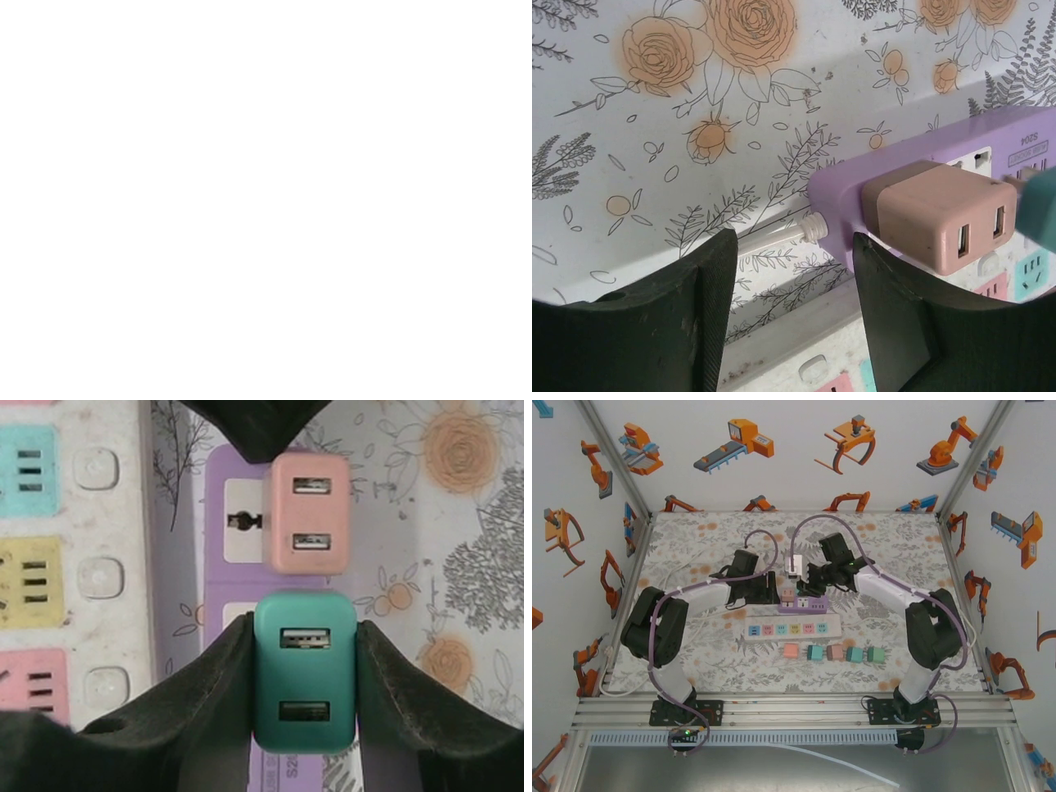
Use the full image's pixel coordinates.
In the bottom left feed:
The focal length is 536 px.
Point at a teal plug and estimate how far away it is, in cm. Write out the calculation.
Position in the image: (305, 686)
Opposite edges: (305, 591), (305, 753)
Apparent size = 753 - 591 = 162 px
Physical size ~ 4.0 cm
Depth = focal length * physical size / apparent size = 536 * 4.0 / 162 = 13.2 cm
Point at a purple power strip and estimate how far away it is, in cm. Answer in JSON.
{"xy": [225, 496], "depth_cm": 21.3}
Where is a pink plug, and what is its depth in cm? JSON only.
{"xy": [308, 513], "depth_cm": 17.2}
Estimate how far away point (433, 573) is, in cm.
26.2
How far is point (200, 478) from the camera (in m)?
0.241
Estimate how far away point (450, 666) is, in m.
0.263
